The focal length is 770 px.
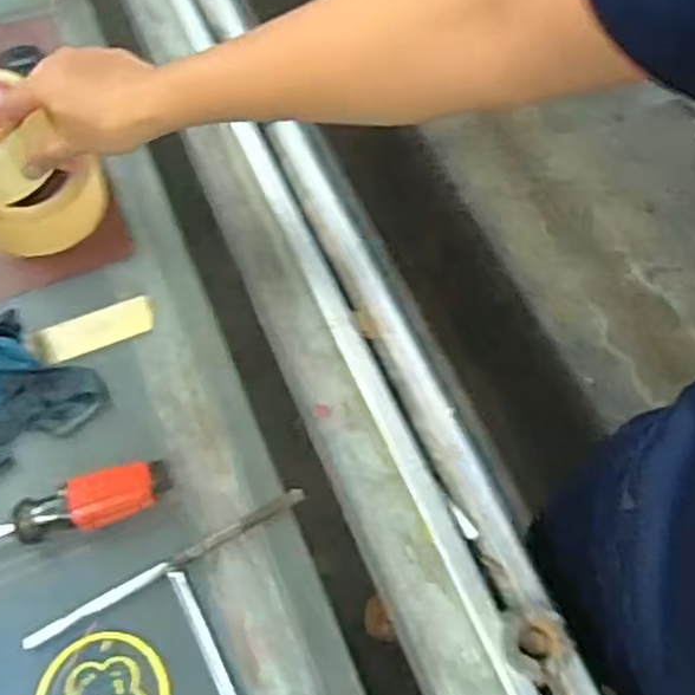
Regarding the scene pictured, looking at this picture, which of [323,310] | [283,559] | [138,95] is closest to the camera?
[138,95]

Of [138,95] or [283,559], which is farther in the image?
[283,559]

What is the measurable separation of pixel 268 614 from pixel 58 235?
335mm

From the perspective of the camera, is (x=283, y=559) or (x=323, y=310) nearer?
(x=283, y=559)

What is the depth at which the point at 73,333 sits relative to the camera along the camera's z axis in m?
0.597

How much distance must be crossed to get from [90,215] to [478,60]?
1.270 ft

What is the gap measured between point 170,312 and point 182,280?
1.22 inches

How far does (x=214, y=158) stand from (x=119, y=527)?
33.2 centimetres

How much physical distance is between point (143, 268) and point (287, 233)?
12.4cm

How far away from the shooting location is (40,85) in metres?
0.496

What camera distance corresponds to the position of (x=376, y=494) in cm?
57.3

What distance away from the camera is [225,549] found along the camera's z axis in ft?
1.777

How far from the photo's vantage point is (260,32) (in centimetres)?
42.9

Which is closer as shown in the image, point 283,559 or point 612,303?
point 283,559

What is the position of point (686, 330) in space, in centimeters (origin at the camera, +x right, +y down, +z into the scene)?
(67.8, -4.4, 158.2)

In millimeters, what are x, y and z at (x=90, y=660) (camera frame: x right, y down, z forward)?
(-165, 195, 510)

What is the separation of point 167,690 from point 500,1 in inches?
17.57

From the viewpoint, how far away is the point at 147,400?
59.2 centimetres

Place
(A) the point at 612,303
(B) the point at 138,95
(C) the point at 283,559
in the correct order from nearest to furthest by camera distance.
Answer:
(B) the point at 138,95, (C) the point at 283,559, (A) the point at 612,303

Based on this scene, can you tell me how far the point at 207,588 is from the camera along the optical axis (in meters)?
0.539

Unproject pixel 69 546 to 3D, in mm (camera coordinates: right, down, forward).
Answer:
(-192, 133, 540)

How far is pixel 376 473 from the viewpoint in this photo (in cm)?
57.5

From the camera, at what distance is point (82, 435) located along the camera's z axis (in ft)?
1.864
